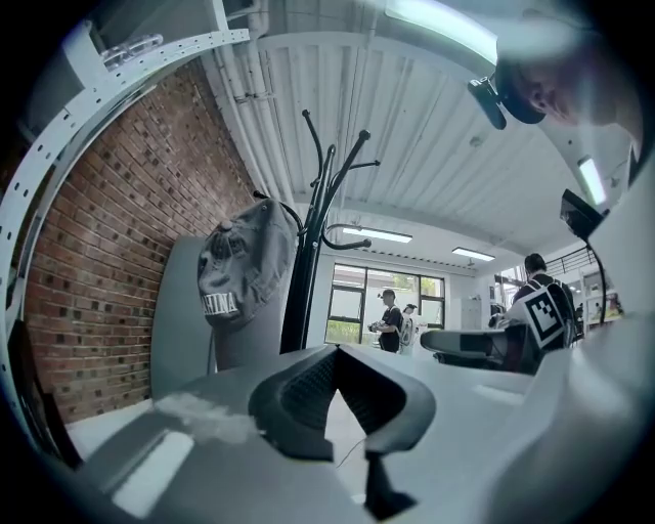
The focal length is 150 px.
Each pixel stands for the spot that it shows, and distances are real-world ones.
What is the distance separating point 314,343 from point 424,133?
4.143m

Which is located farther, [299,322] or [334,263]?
[334,263]

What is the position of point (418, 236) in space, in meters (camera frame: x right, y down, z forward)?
(1.811, -0.590, 2.958)

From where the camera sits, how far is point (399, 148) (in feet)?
4.444

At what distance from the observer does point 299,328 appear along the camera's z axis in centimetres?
28.1

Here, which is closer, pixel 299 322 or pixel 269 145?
pixel 299 322

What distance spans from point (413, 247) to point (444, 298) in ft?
7.047

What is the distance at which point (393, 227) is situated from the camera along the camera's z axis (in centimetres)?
280.7

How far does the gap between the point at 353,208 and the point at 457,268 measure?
4.070m

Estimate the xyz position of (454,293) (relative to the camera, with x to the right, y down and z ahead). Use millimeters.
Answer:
(3610, 825, 3780)

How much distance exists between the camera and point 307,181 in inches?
80.49

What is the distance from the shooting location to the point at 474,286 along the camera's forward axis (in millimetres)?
3781

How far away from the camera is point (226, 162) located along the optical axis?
1119mm

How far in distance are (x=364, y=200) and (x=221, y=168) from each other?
6.239ft

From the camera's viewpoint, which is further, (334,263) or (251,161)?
(334,263)

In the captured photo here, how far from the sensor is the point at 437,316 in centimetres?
392.1

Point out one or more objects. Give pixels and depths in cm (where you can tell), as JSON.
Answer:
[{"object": "coat rack", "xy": [303, 291], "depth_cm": 30.4}, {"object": "cap", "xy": [241, 265]}]

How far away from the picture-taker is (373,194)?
6.904 ft
